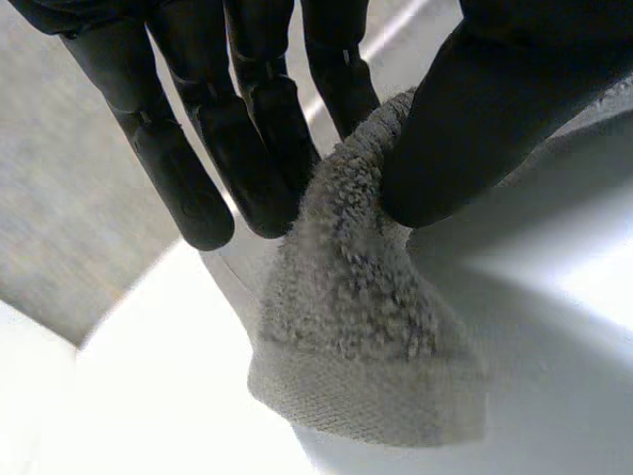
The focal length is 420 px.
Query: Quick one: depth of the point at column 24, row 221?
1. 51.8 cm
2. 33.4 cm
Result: 1.
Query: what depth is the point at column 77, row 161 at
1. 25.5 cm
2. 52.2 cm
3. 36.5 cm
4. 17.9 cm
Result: 2.
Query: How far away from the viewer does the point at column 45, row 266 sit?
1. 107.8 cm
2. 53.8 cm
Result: 2.
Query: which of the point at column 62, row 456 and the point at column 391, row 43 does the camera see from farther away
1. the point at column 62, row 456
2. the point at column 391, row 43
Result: 2.
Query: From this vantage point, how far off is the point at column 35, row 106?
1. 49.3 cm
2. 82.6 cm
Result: 1.
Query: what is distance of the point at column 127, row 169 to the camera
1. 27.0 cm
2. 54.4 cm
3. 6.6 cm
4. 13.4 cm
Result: 2.
